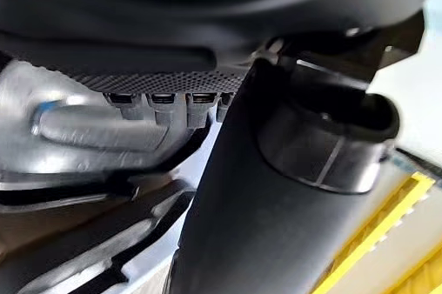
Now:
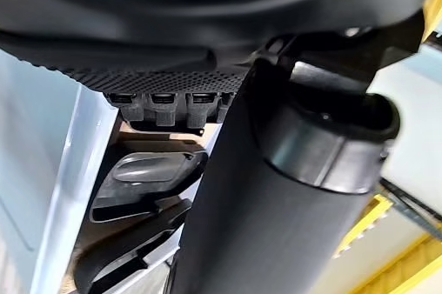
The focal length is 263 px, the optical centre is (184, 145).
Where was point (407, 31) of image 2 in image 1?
on the gripper
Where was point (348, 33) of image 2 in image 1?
on the gripper
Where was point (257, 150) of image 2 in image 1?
on the gripper
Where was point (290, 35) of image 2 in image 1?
on the gripper
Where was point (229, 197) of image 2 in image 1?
on the gripper
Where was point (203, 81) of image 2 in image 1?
on the gripper
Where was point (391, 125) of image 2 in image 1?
on the gripper
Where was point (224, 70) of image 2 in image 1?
on the gripper
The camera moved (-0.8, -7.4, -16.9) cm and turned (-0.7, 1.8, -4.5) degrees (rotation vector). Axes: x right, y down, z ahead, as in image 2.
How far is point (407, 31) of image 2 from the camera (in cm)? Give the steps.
Match in image 1: it moves with the camera, so can't triangulate
Depth by eye ≈ 4.8 cm
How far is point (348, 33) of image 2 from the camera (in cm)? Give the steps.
Match in image 1: it moves with the camera, so can't triangulate
Depth by eye ≈ 5.1 cm
